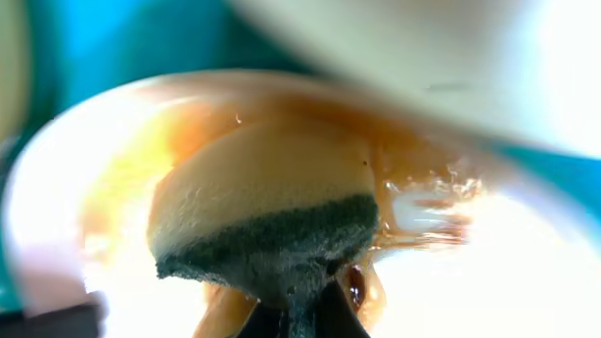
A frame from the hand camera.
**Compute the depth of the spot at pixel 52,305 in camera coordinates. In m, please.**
Roughly 0.128 meters from the viewpoint.

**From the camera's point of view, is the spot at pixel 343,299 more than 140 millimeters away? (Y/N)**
N.

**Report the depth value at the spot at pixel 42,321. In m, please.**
That's 0.121 meters.

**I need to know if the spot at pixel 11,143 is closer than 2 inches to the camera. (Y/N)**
N.

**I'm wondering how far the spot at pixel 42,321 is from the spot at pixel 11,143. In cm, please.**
About 7.0 centimeters apart.

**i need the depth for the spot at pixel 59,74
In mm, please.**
Looks like 91 millimeters.

